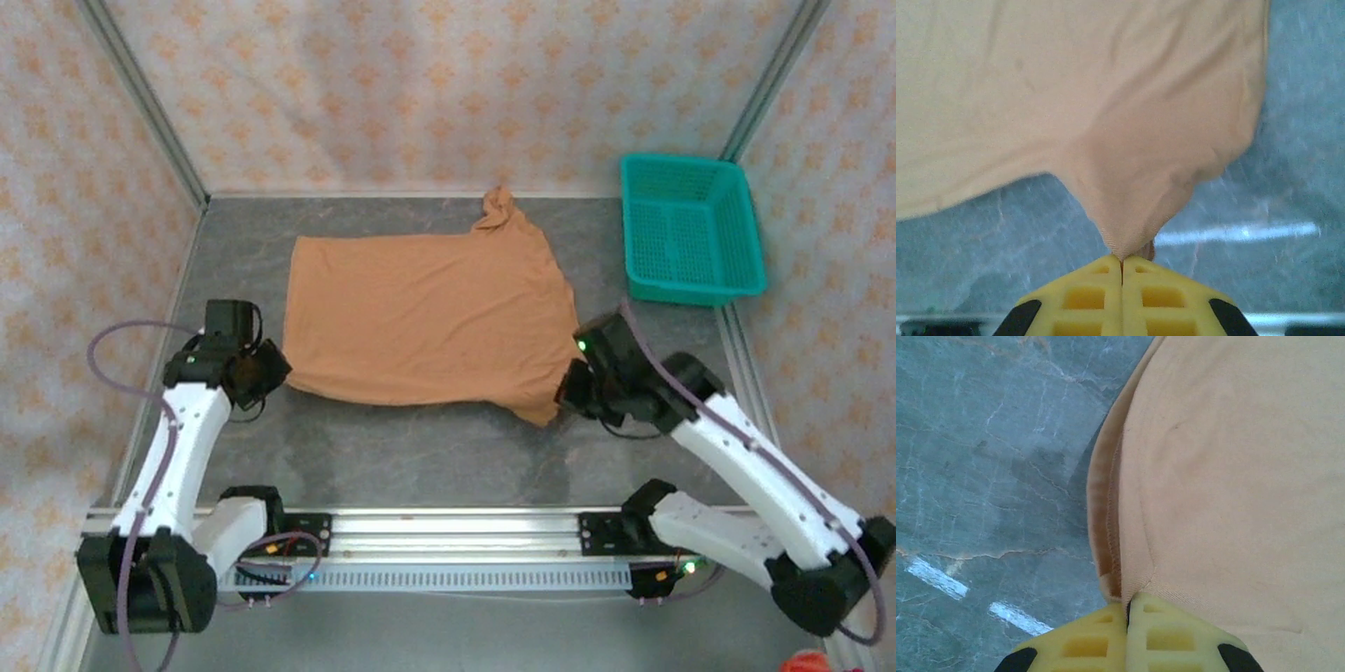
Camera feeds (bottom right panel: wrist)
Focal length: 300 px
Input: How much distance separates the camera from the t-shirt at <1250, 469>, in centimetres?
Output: 22.4 centimetres
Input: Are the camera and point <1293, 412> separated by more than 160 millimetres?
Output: yes
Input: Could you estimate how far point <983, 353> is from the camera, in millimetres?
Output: 174 millimetres
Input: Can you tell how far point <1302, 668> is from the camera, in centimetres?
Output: 25.8 centimetres
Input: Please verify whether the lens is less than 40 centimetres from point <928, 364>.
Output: yes
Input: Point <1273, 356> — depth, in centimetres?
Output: 22.0 centimetres
